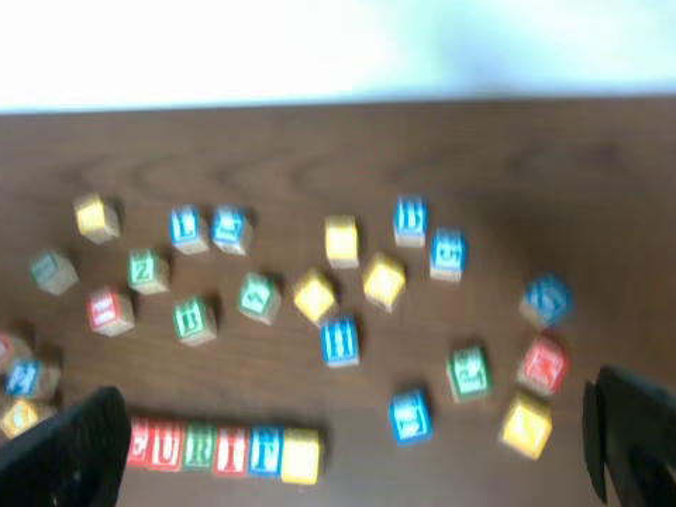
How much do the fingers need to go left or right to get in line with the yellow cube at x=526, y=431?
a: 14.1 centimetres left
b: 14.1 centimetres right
b: 14.1 centimetres right

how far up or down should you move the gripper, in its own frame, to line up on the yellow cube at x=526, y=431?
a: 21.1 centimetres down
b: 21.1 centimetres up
a: 21.1 centimetres down

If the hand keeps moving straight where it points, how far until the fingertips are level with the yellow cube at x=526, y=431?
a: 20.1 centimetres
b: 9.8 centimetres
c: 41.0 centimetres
a: 20.1 centimetres

